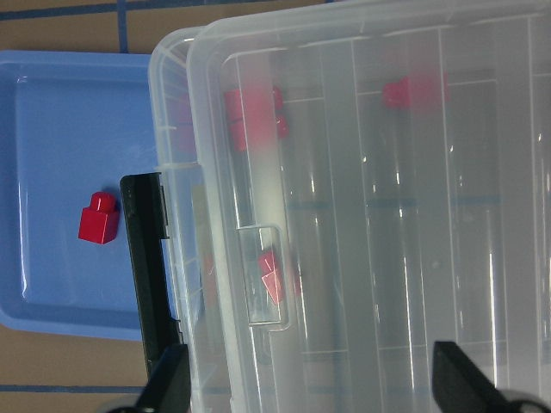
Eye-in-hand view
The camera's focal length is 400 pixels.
which is deeper the surface at [72, 391] or the surface at [433, 381]
Use a full sentence.
In this photo, of the surface at [72, 391] and the surface at [433, 381], the more distant one is the surface at [72, 391].

Of the surface at [35, 47] and the surface at [255, 26], which lies nearer to the camera? Use a full sentence.
Looking at the surface at [35, 47] and the surface at [255, 26], what sits nearer the lens is the surface at [255, 26].

Quick sanity check: the surface at [435, 391] more than 0.1 meters out from the camera?
yep

